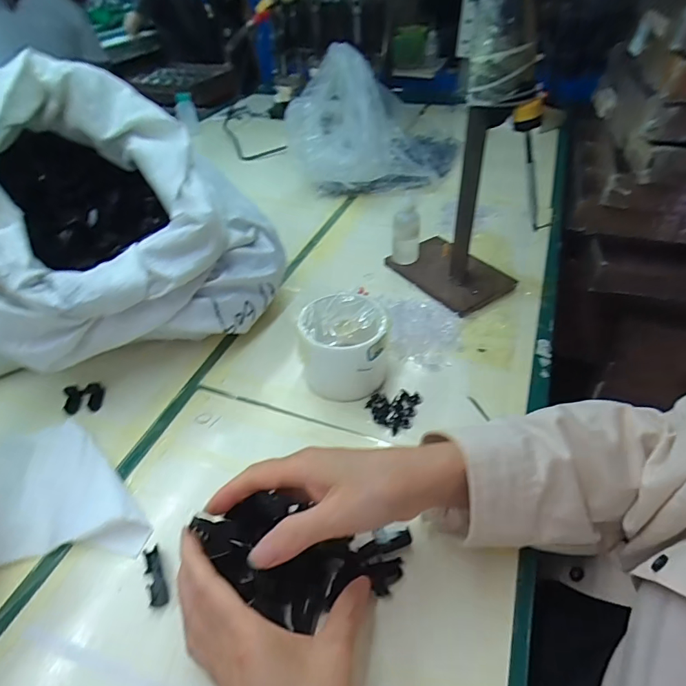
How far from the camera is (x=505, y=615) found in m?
0.291

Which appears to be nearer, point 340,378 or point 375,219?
point 340,378

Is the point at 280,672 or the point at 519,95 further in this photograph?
the point at 519,95

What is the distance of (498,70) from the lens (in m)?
0.386

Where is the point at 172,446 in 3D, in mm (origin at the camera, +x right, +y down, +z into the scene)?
(-159, 96, 406)

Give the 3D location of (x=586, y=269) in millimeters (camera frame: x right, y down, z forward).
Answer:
(423, -129, 760)

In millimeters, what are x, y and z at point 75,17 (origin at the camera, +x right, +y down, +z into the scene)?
(-1189, -1444, 1939)

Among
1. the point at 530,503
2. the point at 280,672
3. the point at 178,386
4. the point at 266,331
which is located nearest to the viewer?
the point at 280,672

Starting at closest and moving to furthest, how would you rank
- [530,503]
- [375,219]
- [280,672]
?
[280,672]
[530,503]
[375,219]

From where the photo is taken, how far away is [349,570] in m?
0.308

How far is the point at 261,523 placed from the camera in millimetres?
295

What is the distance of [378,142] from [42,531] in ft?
2.365

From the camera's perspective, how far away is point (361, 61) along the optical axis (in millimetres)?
731

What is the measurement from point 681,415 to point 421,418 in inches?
7.73

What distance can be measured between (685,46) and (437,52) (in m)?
0.902

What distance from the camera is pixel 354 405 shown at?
0.429 metres

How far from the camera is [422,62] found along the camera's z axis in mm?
1249

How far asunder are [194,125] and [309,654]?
1095mm

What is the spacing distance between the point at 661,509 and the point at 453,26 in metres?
1.402

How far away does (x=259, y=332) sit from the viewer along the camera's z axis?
1.711 feet

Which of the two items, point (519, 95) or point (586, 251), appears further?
point (586, 251)

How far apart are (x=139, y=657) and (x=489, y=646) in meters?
0.226

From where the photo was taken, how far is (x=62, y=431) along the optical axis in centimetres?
41.3
